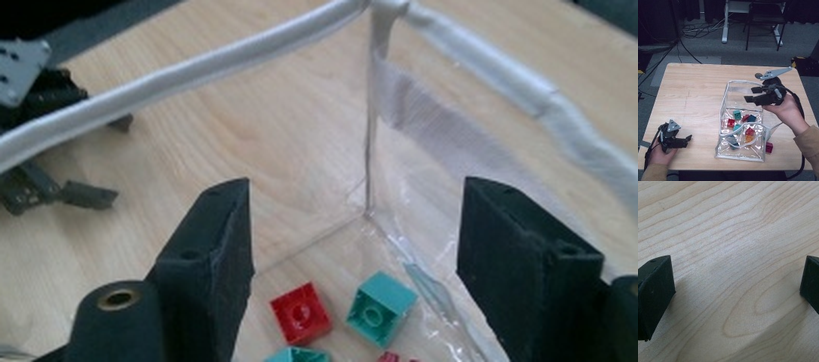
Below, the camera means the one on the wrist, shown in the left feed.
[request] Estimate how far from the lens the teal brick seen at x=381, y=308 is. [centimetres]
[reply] 28.9 centimetres.
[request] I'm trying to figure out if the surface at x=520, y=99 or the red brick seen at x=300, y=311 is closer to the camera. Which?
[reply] The surface at x=520, y=99.
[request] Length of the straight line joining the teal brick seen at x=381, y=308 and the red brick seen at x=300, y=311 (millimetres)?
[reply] 53 millimetres.
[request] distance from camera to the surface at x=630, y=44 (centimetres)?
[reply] 42.2 centimetres.
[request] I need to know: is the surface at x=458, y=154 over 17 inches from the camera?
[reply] No.
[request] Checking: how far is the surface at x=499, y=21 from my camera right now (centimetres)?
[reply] 45.1 centimetres.
